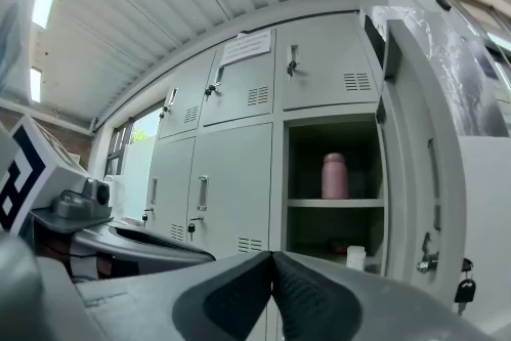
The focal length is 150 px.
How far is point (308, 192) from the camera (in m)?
0.663
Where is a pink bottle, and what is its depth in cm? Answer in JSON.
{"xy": [333, 175], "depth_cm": 42.3}
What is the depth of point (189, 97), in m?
0.579
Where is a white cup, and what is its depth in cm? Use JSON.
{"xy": [354, 257], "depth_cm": 32.4}
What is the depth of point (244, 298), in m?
0.074
